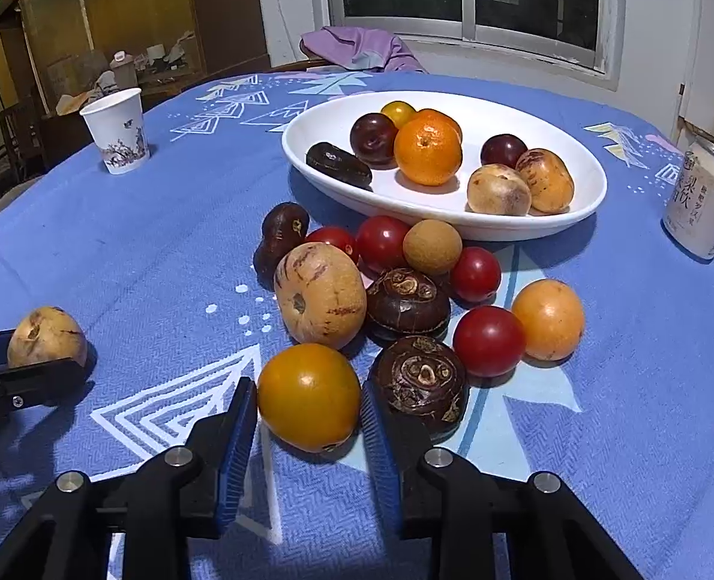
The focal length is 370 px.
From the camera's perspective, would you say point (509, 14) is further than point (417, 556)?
Yes

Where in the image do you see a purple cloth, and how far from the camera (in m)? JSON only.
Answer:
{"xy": [356, 47], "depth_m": 0.975}

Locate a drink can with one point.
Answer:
(703, 204)

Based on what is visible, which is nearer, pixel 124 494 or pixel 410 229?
pixel 124 494

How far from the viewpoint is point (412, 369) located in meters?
0.13

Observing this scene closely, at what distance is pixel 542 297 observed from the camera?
0.497 feet

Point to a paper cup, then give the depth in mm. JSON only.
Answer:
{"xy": [117, 137], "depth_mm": 301}

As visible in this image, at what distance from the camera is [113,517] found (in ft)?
0.18

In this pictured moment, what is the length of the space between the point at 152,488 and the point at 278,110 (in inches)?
18.16

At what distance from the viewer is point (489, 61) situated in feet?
3.60

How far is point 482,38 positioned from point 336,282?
4.756 feet

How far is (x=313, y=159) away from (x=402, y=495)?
0.653 ft

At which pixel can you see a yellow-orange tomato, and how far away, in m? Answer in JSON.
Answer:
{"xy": [309, 396], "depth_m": 0.114}

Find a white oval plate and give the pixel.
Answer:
(571,213)

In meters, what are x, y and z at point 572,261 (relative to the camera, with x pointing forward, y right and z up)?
(0.208, 0.139, 0.018)

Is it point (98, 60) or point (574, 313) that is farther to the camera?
point (98, 60)

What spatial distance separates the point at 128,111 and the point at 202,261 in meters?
0.23

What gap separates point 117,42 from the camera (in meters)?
1.10

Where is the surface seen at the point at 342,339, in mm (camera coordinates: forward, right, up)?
(150, -6, -20)

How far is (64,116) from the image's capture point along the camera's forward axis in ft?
3.54

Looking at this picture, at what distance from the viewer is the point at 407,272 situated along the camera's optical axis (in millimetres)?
172

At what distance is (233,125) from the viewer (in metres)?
0.40
